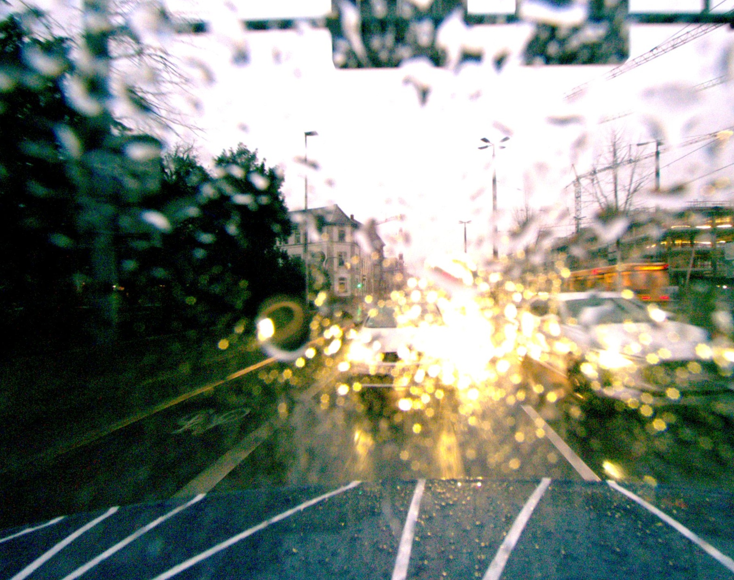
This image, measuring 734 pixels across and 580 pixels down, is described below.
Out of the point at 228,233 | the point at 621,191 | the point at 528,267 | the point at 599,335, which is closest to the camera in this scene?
the point at 599,335

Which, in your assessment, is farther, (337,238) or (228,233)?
(337,238)

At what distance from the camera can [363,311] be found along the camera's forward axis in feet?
90.6

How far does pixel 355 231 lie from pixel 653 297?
146ft

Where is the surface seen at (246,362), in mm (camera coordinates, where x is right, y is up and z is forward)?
(-2987, -1872, 10050)

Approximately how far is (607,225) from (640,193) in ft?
4.56

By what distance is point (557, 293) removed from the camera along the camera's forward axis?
109 feet

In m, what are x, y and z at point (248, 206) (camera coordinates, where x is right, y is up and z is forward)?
(-4.02, 2.94, 13.78)

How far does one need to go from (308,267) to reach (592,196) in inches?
545

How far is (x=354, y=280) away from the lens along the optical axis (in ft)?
191

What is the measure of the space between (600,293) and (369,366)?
24.7 metres

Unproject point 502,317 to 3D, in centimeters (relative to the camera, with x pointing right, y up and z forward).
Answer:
(765, -152, 1956)

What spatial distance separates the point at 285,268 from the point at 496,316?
12.6 meters

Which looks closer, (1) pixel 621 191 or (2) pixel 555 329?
(2) pixel 555 329

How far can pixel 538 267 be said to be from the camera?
25294mm

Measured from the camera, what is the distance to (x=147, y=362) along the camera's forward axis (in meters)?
6.90

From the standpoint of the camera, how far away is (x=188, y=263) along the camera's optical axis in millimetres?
12088

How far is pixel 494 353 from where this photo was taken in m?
9.00

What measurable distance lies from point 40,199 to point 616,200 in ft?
50.3

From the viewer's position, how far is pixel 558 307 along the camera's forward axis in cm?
637

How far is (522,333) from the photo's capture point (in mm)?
7213

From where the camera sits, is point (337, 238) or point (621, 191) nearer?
point (621, 191)

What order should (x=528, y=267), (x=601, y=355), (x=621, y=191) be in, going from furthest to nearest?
(x=528, y=267)
(x=621, y=191)
(x=601, y=355)
